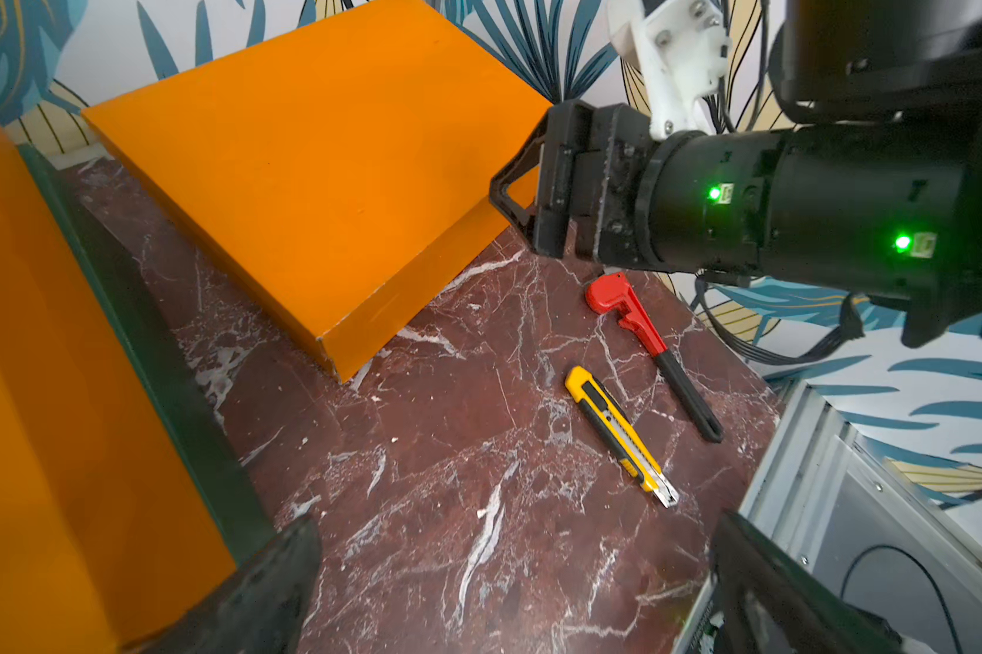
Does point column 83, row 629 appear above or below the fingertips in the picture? Below.
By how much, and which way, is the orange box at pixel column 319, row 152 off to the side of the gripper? Left by 165 millimetres.
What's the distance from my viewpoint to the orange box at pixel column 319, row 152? About 333 millimetres.
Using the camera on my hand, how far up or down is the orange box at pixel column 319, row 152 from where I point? Up by 44 millimetres.
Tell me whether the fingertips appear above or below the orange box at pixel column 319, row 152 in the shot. Below.
